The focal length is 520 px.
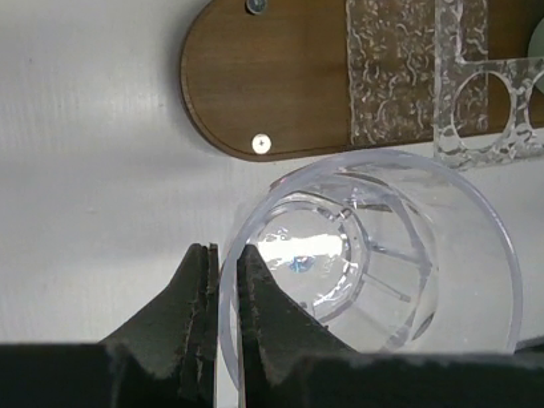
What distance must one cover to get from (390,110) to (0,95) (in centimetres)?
22.7

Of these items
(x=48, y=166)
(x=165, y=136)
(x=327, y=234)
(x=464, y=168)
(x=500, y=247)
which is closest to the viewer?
(x=500, y=247)

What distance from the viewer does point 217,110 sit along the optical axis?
0.29m

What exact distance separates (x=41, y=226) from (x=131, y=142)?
70mm

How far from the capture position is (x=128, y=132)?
0.979ft

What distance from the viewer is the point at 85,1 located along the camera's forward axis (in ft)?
0.91

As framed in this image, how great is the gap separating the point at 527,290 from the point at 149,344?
0.43 metres

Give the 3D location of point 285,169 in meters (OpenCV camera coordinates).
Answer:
(0.008, -0.022, 0.339)

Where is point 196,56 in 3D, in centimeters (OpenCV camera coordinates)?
(-4.1, -8.0, 28.0)

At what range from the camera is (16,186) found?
28.1 cm

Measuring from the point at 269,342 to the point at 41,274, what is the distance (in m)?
0.25

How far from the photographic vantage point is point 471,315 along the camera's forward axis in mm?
175

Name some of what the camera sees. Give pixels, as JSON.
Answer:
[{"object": "glass wall", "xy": [377, 255]}]

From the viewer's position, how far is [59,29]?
27.4cm

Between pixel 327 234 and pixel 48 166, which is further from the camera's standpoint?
pixel 48 166

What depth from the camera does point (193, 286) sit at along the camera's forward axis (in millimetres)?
106

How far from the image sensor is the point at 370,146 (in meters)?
0.33

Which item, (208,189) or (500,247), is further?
(208,189)
